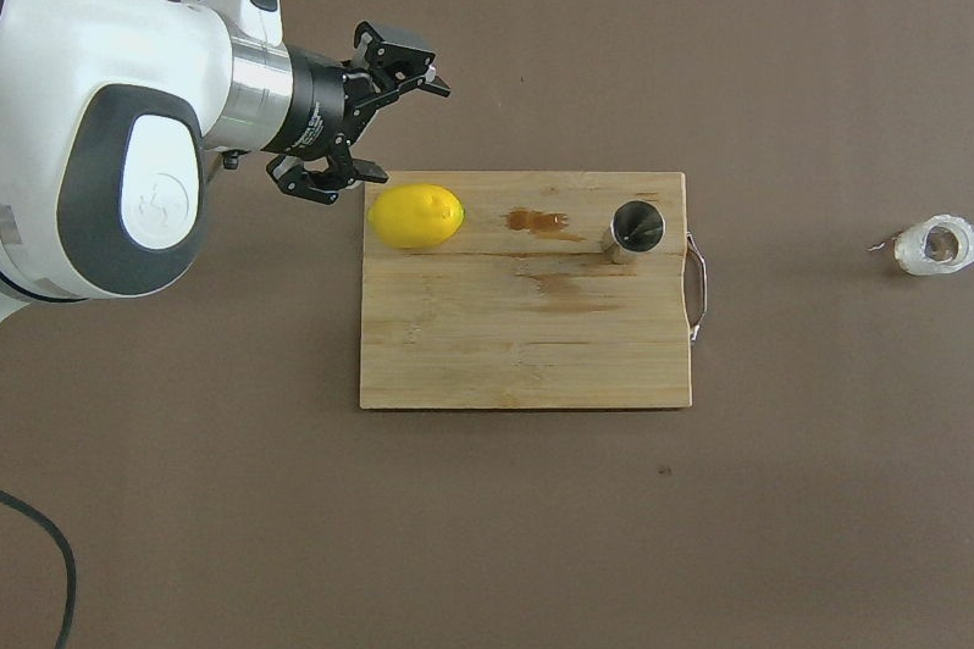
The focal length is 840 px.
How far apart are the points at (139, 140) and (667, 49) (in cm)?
61.9
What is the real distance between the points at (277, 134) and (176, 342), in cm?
39.5
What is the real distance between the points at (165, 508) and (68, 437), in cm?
12.2
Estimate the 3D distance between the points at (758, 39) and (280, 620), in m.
0.783
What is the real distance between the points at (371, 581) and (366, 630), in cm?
4.8
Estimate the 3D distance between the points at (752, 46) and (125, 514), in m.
0.810
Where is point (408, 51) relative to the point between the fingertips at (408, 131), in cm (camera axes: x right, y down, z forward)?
1.2, -4.8, -8.7
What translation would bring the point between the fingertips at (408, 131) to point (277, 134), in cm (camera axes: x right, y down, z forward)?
-6.8, 2.0, -14.5
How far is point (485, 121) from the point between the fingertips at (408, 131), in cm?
19.9
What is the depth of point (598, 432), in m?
0.854
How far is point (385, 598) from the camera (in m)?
0.826
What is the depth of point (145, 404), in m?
0.846
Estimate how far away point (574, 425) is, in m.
0.856
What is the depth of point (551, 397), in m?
0.842
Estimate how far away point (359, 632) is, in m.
0.825
